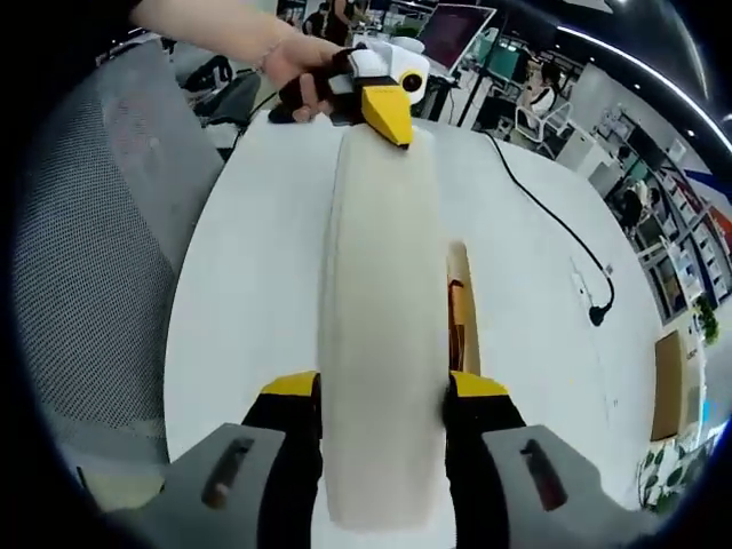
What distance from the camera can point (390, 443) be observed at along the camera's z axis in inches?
3.07

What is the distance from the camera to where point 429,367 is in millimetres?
93

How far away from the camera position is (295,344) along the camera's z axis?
203 millimetres

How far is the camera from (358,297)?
0.10 metres

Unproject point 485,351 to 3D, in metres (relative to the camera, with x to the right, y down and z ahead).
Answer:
(0.116, 0.090, 0.232)

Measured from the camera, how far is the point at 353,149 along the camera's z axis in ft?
0.40

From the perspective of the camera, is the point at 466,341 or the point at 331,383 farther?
the point at 466,341

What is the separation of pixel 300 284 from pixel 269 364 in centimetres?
8.6

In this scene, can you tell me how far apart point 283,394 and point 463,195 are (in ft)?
1.24

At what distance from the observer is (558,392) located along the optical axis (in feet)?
0.70

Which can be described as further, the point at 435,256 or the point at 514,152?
the point at 514,152

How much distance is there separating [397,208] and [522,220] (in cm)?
36.7

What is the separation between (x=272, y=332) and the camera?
204mm

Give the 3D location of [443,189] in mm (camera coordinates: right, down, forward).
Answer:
(105, -126, 364)

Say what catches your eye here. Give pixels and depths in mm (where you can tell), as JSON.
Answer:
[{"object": "black cable", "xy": [553, 215]}, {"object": "case", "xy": [459, 326], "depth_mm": 229}, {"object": "grey mesh chair", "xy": [92, 252]}, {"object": "white table", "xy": [252, 286], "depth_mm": 223}, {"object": "long white lid", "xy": [383, 320], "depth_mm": 94}]

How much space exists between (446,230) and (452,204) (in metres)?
0.06

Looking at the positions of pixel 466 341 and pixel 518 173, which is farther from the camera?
pixel 518 173

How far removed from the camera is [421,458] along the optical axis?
0.08 metres
